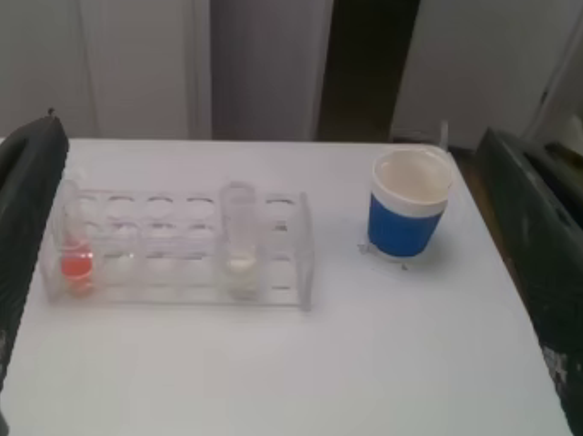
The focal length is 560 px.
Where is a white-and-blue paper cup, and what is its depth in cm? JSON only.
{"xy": [412, 173], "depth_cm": 51.4}
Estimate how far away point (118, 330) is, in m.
0.480
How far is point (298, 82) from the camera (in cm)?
130.4
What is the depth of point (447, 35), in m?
1.532
